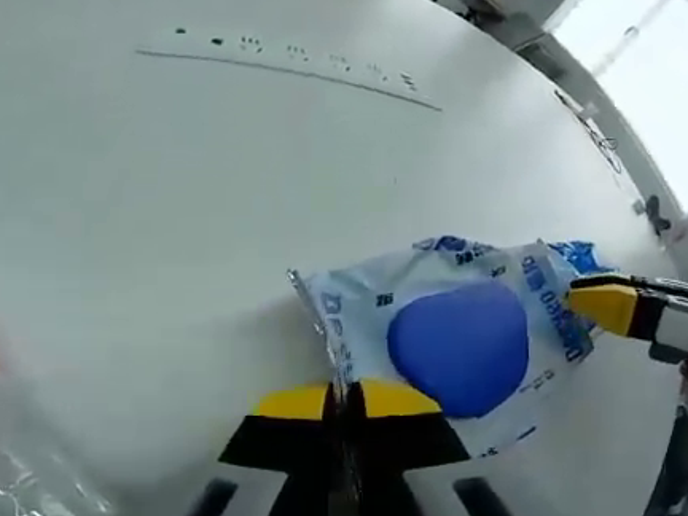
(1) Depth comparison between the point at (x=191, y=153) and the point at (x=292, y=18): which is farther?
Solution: The point at (x=292, y=18).
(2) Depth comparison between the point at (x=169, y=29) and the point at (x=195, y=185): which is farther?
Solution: The point at (x=169, y=29).
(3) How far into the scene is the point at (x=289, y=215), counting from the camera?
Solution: Roughly 170 mm.
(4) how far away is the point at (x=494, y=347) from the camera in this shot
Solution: Roughly 175 mm.
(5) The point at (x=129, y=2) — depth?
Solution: Roughly 190 mm.
